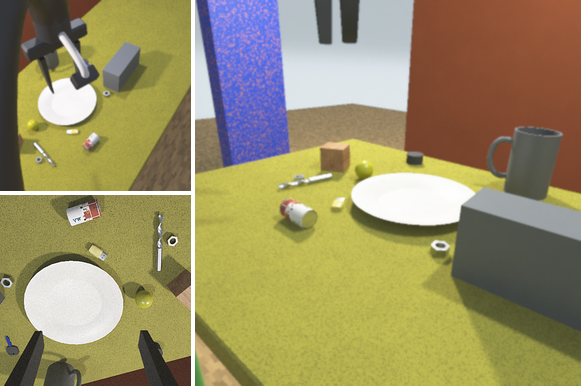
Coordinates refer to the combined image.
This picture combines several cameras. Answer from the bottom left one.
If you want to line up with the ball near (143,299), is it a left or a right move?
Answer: Right
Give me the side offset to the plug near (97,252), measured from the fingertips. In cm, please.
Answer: 1.1 cm to the right
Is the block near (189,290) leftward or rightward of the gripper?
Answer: Right
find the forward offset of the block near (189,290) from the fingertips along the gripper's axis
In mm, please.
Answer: 176 mm
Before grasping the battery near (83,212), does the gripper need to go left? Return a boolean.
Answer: True
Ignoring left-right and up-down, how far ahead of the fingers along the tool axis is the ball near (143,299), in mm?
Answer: 191 mm
